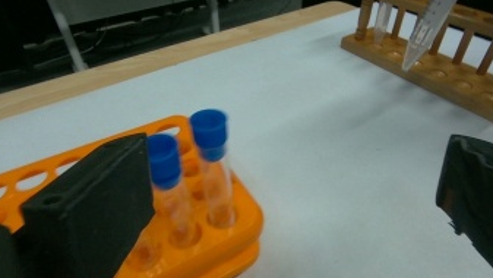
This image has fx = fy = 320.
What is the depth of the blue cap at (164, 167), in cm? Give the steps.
Real span ≈ 2.1 cm
Opposite edges: (160, 135), (168, 187)
Span in pixels = √((168 - 160)² + (187 - 135)²) = 53 px
Distance from the camera = focal length × real span / span in pixels = 320 × 2.1 / 53 = 12.7 cm
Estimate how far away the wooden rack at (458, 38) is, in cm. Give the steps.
Real span ≈ 9.2 cm
Opposite edges: (442, 96), (467, 8)
Span in pixels = √((467 - 442)² + (96 - 8)²) = 91 px
Distance from the camera = focal length × real span / span in pixels = 320 × 9.2 / 91 = 32.4 cm
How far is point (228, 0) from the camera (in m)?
2.31
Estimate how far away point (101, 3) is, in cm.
148.7
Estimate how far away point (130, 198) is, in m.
0.08
